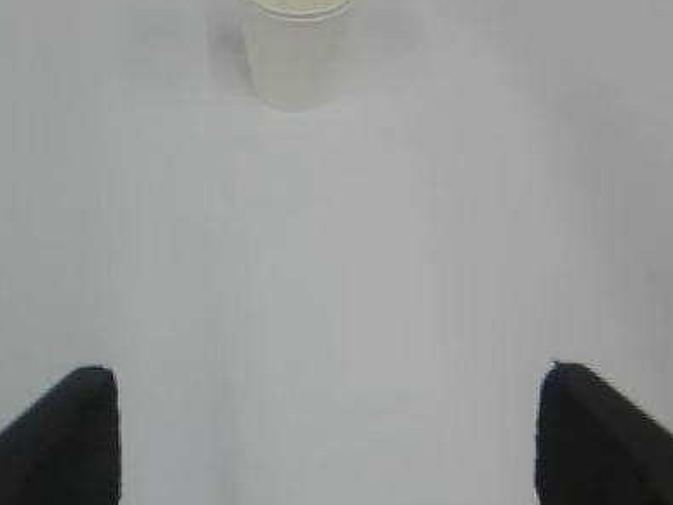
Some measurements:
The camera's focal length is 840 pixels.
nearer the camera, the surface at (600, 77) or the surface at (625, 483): The surface at (625, 483)
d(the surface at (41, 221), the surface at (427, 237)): 20.9 centimeters
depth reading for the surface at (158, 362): 41.2 centimeters
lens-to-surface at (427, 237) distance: 46.2 centimeters
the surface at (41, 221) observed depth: 45.1 centimeters
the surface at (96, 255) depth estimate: 44.2 centimeters
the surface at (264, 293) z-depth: 43.6 centimeters
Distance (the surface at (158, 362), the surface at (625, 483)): 34.2 centimeters
